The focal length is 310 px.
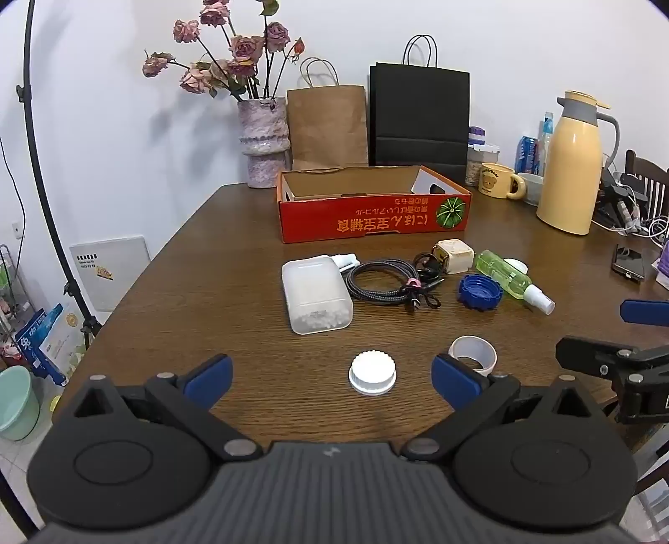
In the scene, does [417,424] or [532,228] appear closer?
[417,424]

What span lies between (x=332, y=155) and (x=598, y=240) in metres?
0.705

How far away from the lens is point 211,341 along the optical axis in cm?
30.7

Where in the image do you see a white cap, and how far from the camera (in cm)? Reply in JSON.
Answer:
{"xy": [372, 373], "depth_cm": 25.0}

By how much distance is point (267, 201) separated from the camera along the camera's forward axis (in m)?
0.683

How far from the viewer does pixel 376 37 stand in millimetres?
664

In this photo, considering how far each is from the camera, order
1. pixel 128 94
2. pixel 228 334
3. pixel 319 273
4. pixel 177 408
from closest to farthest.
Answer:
pixel 177 408
pixel 228 334
pixel 319 273
pixel 128 94

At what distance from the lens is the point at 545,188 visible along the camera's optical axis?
56.1 centimetres

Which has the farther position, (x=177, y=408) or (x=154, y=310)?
(x=154, y=310)

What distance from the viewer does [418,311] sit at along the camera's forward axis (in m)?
0.342

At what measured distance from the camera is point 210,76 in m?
0.557

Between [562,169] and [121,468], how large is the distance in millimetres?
746

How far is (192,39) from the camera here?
521 mm

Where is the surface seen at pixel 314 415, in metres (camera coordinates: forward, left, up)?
(0.233, 0.015, -0.108)

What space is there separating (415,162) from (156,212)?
83.2cm

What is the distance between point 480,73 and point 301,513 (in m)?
1.038

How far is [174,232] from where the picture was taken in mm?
961

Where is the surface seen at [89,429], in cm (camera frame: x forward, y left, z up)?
(5.2, 5.9, -3.6)
